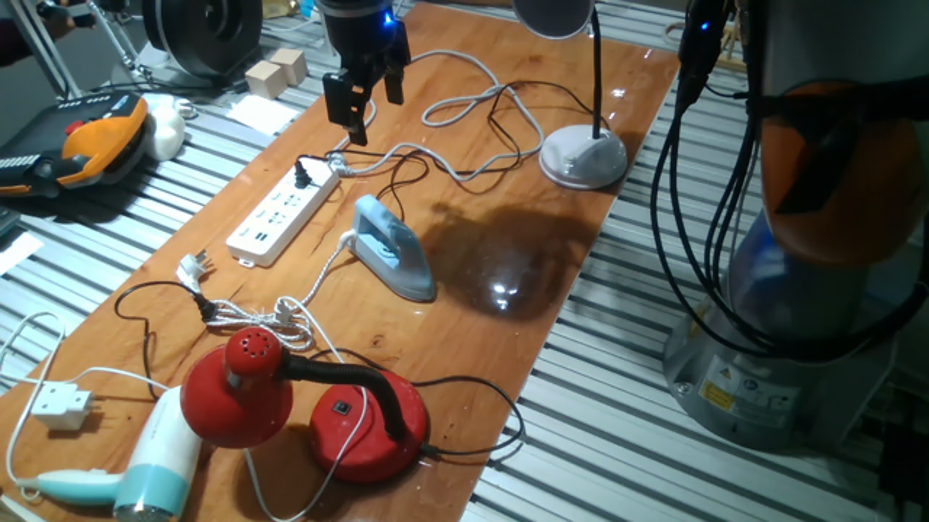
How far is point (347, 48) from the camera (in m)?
0.724
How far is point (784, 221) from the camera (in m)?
0.518
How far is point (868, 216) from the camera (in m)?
0.482
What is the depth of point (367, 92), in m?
0.765
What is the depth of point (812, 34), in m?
0.464
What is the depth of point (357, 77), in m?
0.749
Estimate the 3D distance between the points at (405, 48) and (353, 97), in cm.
10.6
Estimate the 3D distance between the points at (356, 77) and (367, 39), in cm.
4.8
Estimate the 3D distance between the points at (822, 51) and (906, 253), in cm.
16.7
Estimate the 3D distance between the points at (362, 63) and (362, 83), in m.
0.024
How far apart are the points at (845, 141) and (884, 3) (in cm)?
9.1
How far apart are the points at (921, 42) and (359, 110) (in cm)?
53.6
